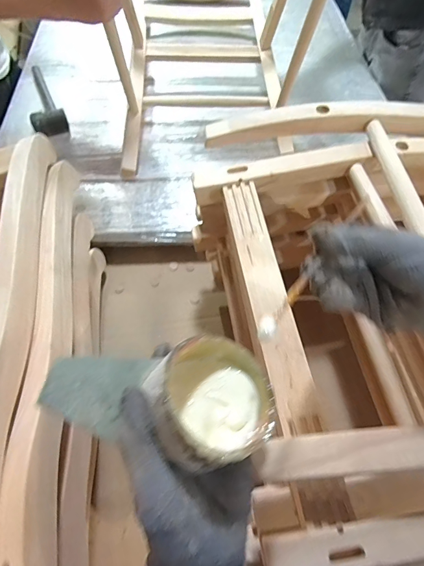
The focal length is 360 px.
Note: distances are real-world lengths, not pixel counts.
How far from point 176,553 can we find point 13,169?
50.9 centimetres

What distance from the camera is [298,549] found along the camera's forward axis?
0.295 meters

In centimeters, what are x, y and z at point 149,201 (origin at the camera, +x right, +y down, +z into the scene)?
(-13.3, -17.3, 77.2)

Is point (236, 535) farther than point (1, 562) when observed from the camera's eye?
No

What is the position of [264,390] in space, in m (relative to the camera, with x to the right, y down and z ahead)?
(0.037, 0.076, 0.259)

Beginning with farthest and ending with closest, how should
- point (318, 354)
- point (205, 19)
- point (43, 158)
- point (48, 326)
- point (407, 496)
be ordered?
point (205, 19) → point (318, 354) → point (43, 158) → point (48, 326) → point (407, 496)

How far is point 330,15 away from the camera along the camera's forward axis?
124.2cm

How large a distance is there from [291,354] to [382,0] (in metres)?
1.014

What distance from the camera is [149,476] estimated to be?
21.4cm

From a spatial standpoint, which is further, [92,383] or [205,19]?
[205,19]

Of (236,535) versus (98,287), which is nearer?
(236,535)

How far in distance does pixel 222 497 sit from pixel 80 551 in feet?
0.940

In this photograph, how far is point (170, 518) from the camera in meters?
0.211

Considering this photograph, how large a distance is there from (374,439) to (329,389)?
365 mm

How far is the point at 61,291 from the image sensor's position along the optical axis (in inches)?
19.31

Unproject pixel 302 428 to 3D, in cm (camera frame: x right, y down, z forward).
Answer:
(8.6, 13.9, 34.6)

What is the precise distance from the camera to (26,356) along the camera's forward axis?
428 millimetres

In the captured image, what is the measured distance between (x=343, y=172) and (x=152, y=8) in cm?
102.2

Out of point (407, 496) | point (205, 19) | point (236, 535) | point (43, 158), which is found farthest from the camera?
point (205, 19)

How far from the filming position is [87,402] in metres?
0.238

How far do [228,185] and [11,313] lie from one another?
0.314m

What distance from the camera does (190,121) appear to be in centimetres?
92.3

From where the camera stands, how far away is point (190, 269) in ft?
2.535
